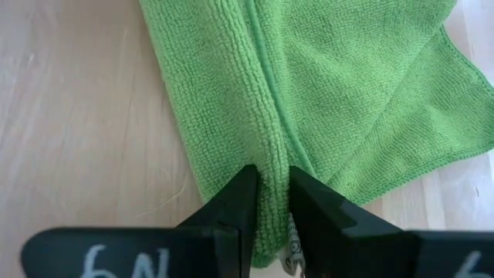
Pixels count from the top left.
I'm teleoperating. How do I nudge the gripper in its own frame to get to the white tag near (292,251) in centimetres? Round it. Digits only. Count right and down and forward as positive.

1, 1, -3

